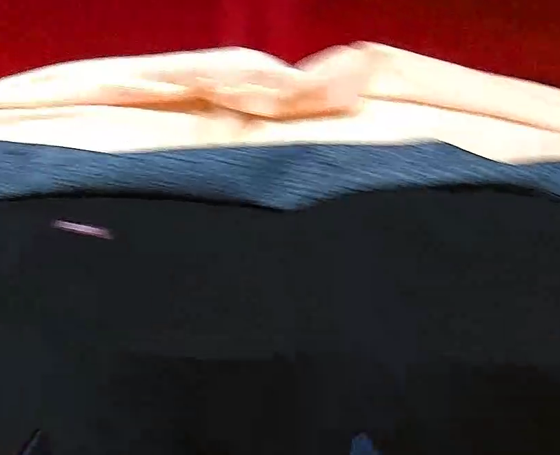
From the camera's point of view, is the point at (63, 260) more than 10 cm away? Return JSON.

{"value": true}

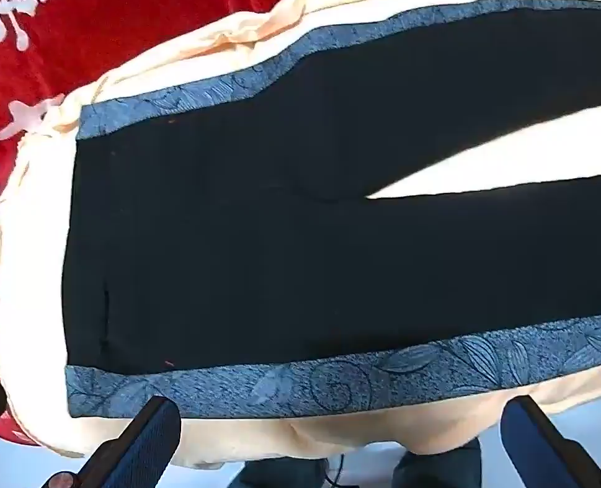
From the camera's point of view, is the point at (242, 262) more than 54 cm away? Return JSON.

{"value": false}

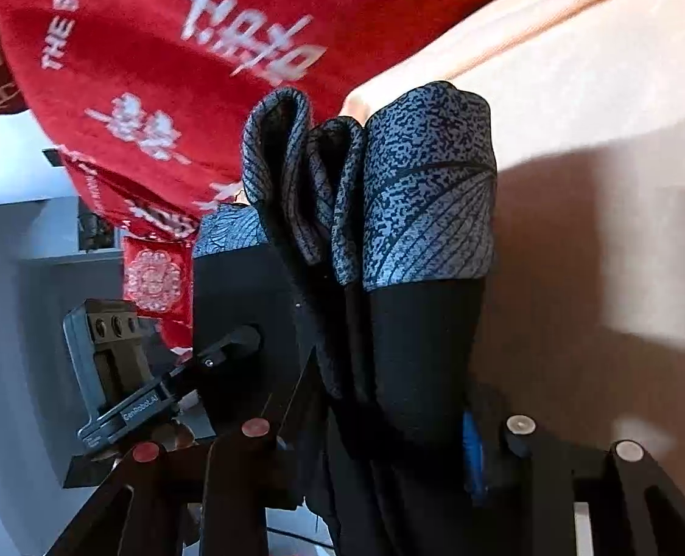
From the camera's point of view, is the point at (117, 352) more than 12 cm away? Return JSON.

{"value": true}

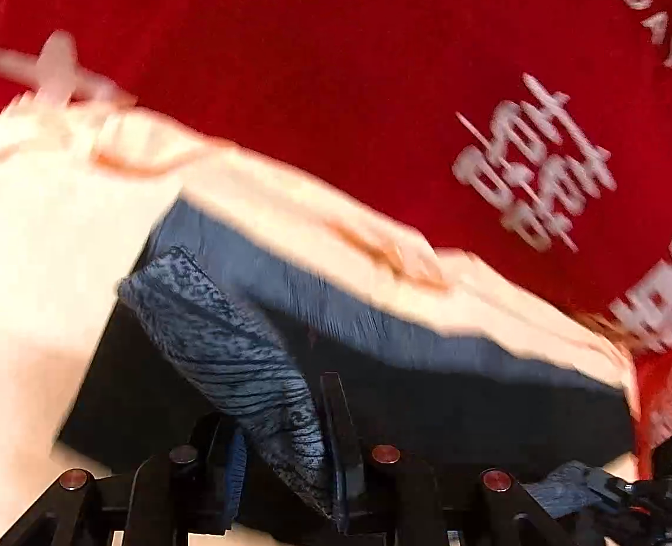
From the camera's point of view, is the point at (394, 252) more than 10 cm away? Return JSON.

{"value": true}

